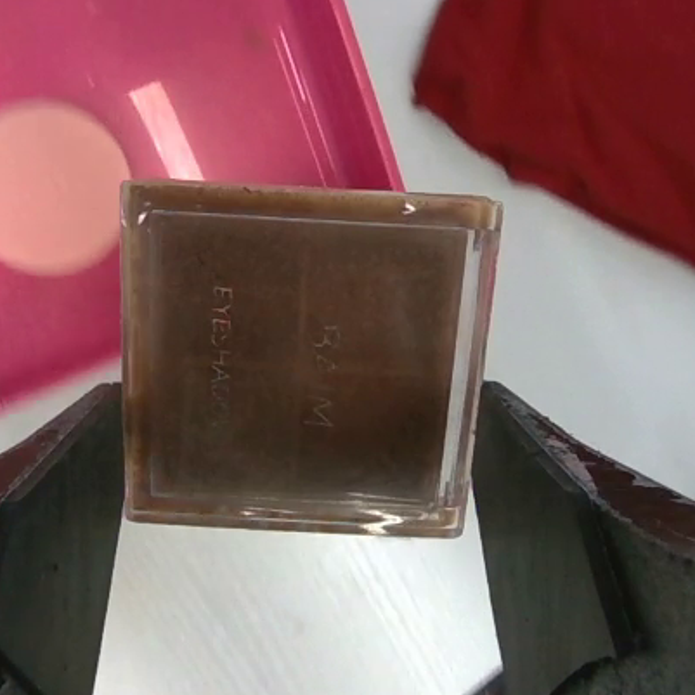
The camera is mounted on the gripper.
> What is the depth value of the square brown compact, in inches? Return JSON.
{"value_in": 5.1}
> Now determine: the pink plastic drawer or the red cloth, which is farther from the camera? Return JSON.
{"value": "red cloth"}
> Quick one: is the square brown compact under 4.5 inches wide? Return JSON.
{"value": true}
